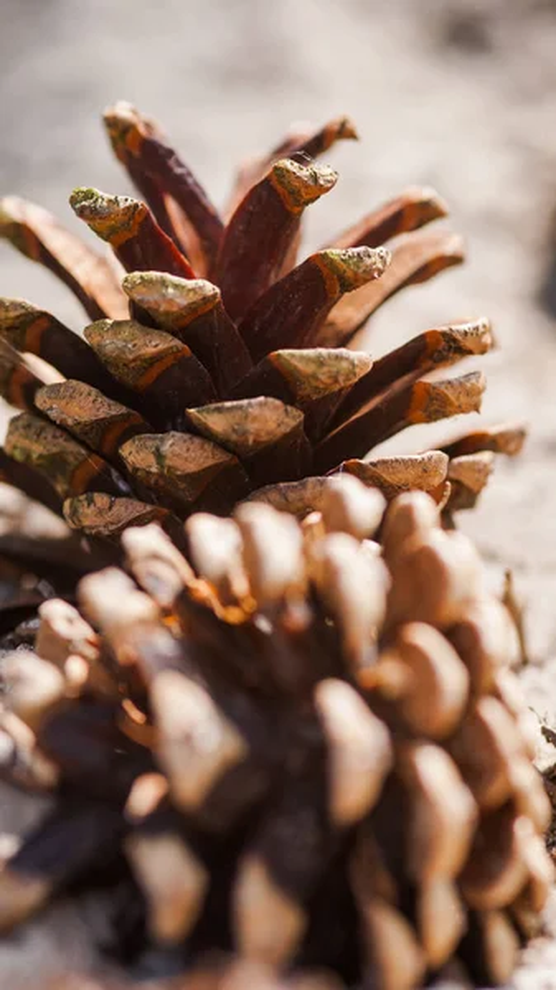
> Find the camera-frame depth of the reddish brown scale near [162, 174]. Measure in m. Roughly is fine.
The reddish brown scale near [162, 174] appears at a camera distance of 0.14m.
